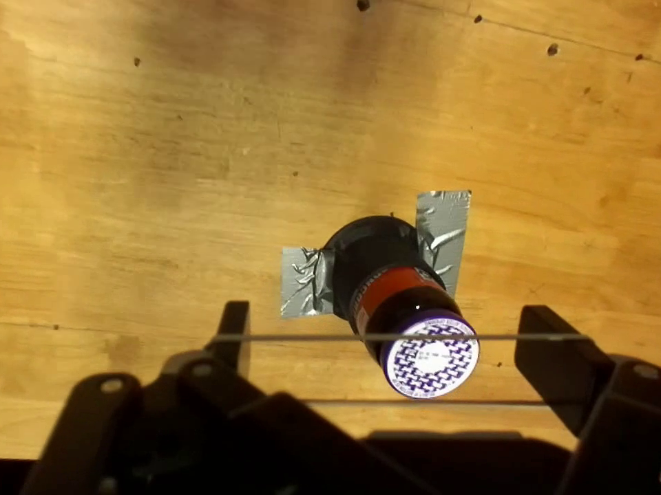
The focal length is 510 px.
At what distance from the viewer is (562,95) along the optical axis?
0.433 m

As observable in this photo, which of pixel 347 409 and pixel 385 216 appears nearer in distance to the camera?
pixel 385 216

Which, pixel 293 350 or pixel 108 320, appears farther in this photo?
pixel 293 350

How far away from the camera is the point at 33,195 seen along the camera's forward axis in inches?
14.60

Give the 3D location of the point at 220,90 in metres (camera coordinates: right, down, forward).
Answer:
(-0.082, -0.117, 0.372)

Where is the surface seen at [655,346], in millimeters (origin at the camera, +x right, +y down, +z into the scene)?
(344, 105, 567)

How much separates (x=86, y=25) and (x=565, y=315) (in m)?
0.497

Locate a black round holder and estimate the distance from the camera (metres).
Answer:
(368,241), 0.427 metres

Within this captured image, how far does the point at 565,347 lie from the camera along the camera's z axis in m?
0.139

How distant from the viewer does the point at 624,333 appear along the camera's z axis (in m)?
0.553

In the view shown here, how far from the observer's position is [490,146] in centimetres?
43.8

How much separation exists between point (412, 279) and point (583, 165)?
0.213 metres

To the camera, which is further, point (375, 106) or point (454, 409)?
point (454, 409)

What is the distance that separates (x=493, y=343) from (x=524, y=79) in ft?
0.832

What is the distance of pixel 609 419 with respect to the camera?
0.314 feet

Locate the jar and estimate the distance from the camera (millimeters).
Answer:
(388, 289), 361 millimeters

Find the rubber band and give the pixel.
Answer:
(316, 337)

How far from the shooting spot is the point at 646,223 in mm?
503

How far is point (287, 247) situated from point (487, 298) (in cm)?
20.5

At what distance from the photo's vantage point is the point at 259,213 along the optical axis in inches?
16.36
